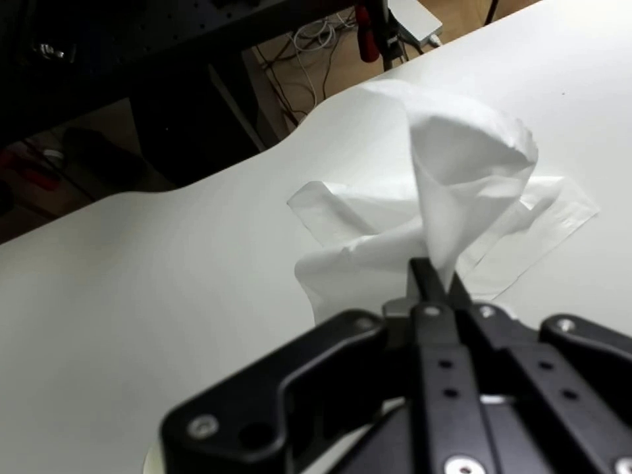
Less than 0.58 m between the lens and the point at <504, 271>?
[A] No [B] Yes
[B]

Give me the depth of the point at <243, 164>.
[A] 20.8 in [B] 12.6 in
[A]

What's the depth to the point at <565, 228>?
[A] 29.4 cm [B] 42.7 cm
[B]

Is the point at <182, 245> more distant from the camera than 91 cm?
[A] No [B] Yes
[A]

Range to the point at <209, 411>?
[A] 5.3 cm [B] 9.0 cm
[B]

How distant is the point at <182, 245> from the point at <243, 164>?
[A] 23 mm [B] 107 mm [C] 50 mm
[B]

